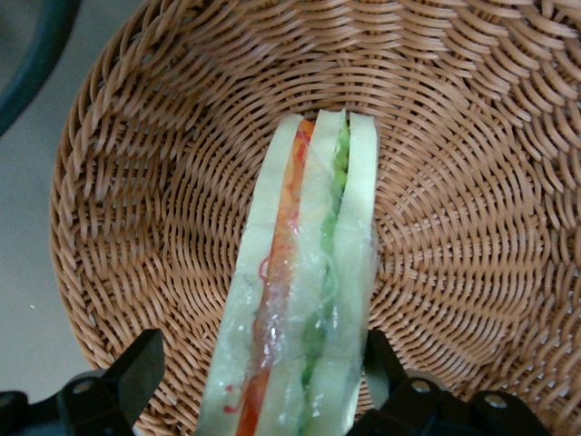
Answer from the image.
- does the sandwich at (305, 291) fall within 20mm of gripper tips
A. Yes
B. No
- B
